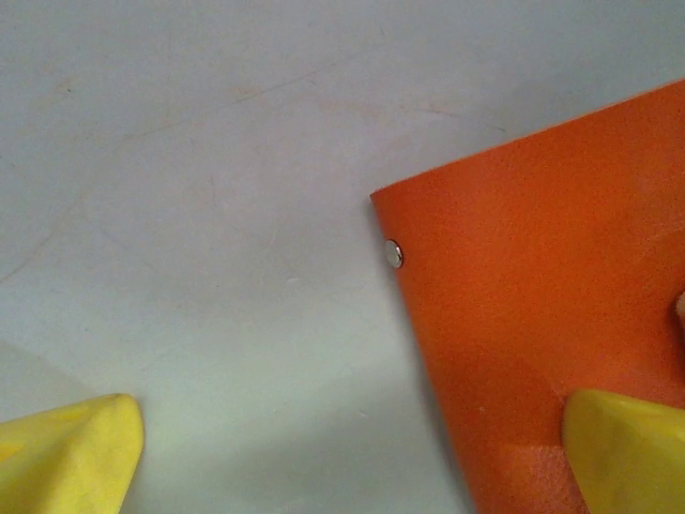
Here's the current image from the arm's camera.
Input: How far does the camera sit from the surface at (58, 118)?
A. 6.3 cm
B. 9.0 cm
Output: B.
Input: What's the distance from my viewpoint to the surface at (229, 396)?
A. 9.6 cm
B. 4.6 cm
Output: A.
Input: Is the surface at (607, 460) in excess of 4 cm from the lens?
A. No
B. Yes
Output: B.
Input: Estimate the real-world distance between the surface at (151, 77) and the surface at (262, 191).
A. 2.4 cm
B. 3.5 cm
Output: B.
